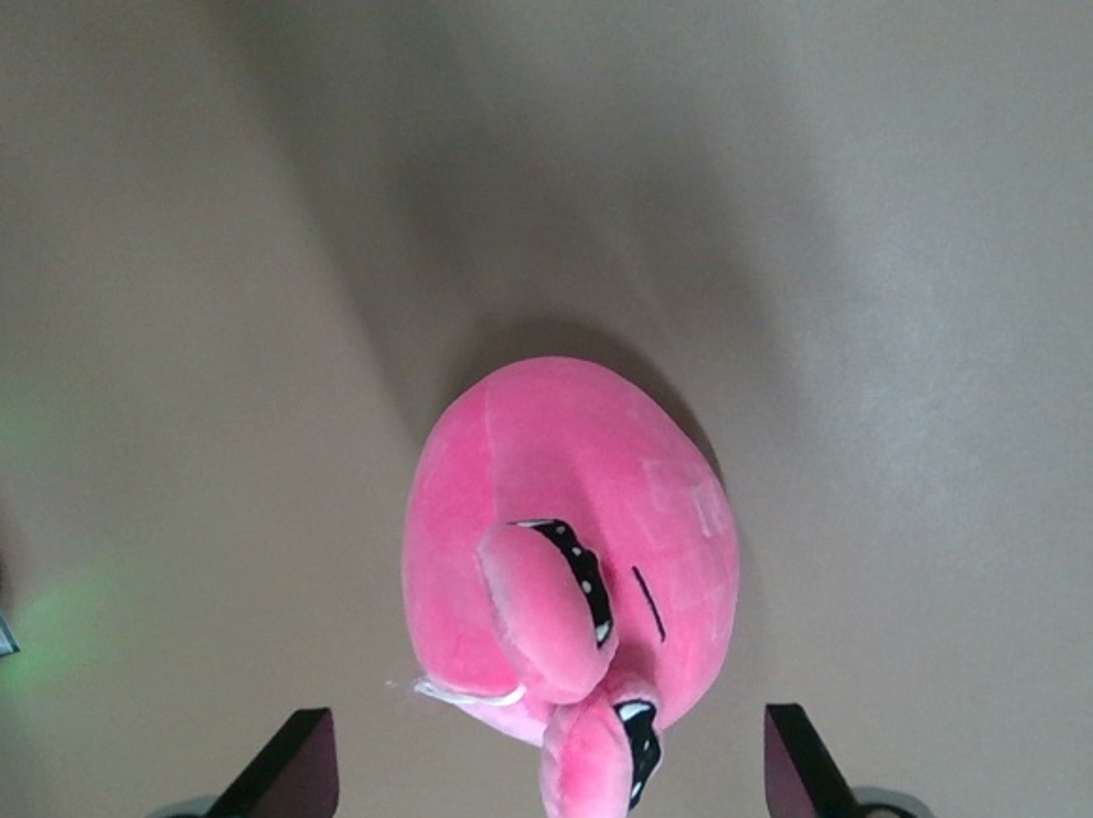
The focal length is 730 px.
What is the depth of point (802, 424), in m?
0.368
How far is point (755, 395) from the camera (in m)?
0.371
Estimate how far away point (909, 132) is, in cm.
32.4
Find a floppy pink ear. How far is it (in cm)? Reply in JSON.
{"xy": [546, 587], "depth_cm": 22.2}
